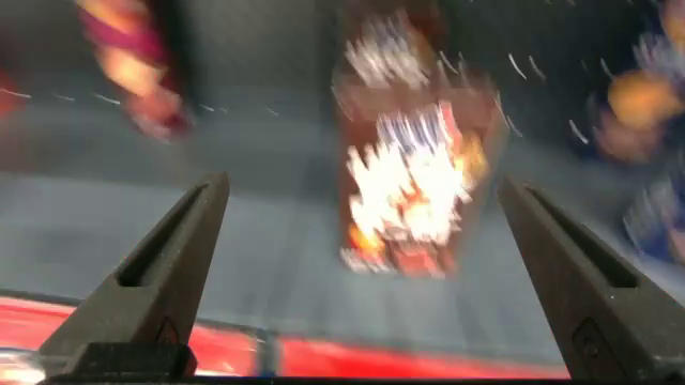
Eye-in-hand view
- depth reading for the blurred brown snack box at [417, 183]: 232 millimeters
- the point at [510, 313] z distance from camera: 262 millimeters
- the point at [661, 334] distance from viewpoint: 65 millimeters
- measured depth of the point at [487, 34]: 370 millimeters
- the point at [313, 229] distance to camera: 323 millimeters
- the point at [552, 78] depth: 385 millimeters
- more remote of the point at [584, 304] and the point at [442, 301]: the point at [442, 301]
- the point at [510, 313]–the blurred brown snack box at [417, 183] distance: 128 millimeters
